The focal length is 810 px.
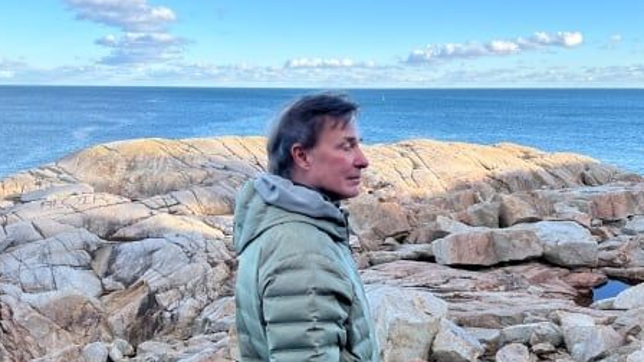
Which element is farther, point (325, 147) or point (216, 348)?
point (216, 348)

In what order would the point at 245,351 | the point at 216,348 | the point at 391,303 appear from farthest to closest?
1. the point at 216,348
2. the point at 391,303
3. the point at 245,351

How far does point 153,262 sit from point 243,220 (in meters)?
17.9

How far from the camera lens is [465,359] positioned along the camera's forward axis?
9.43 meters

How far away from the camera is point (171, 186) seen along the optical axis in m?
29.2

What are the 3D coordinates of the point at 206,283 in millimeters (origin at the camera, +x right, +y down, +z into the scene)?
(-2813, 2499, 19687)

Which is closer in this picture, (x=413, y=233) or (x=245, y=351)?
(x=245, y=351)

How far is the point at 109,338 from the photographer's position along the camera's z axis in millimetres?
17201

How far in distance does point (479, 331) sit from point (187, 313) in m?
8.81

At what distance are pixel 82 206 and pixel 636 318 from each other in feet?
59.3

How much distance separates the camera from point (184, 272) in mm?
19976

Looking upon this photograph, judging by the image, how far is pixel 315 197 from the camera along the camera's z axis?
302 centimetres

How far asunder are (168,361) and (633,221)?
15.0 meters

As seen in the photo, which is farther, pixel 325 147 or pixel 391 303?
pixel 391 303

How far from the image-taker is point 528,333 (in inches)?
416

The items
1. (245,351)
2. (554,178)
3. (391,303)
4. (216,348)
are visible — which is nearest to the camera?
(245,351)

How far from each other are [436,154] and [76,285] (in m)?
18.9

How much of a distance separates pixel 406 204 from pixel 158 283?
11.3m

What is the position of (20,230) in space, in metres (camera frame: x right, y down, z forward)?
(-8.32, 1.37, 22.44)

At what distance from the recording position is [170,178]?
96.8ft

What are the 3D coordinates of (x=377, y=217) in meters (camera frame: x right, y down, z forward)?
(1.59, 1.05, 23.30)

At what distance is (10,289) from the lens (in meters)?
19.3

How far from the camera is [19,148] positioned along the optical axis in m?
71.5
